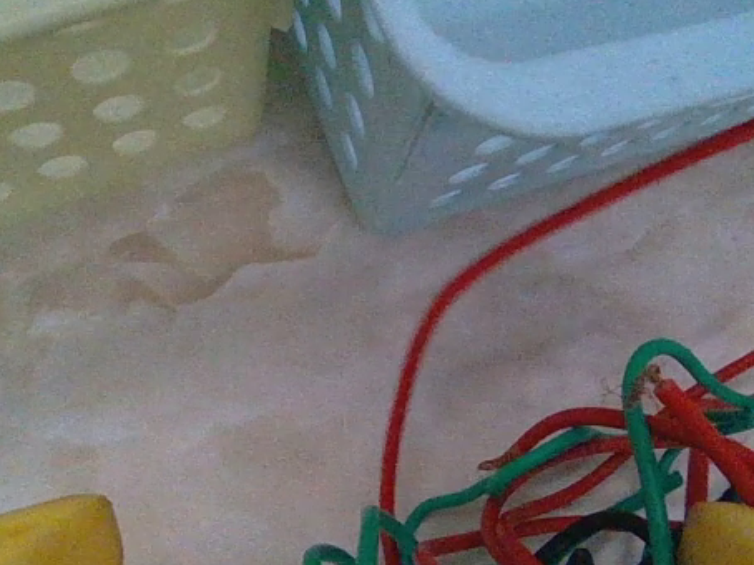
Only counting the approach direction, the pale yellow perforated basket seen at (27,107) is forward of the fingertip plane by 3.6 cm.
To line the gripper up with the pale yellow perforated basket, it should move 6.0 cm left and 5.3 cm up.
